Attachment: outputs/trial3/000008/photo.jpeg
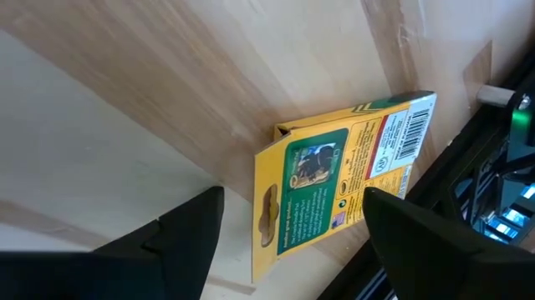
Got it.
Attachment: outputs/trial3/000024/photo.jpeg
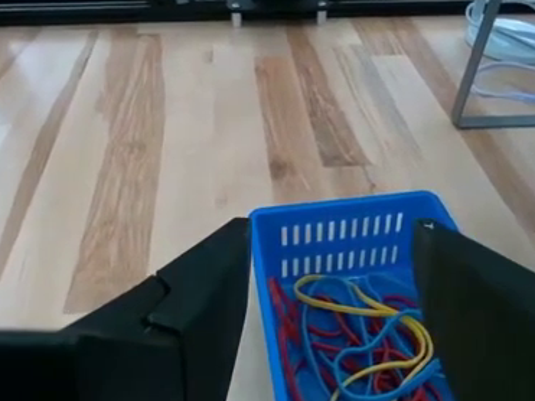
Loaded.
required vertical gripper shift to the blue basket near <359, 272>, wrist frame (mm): down 116
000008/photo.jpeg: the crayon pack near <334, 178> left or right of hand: right
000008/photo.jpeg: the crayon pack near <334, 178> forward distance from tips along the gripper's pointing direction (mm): 21
